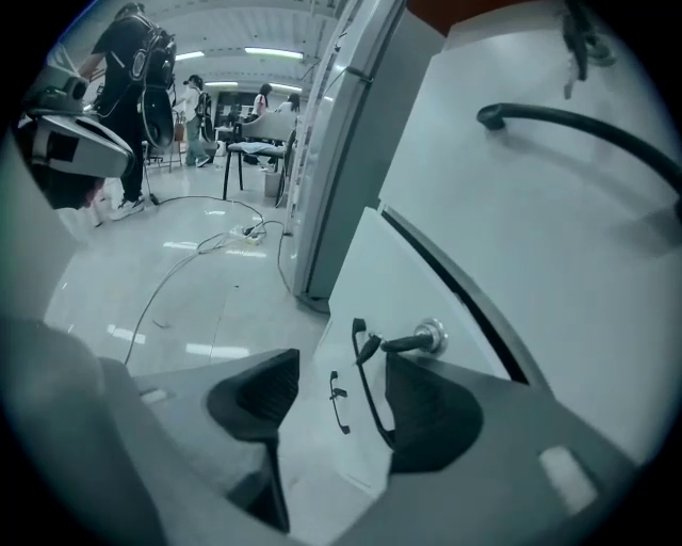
the lock located at [419, 341] distance to camera (centimeters): 8.8
measured distance pixel [280, 257] to pixel [413, 201] (centimeters): 75.9
pixel [435, 255] depth estimate (centimeters): 10.6
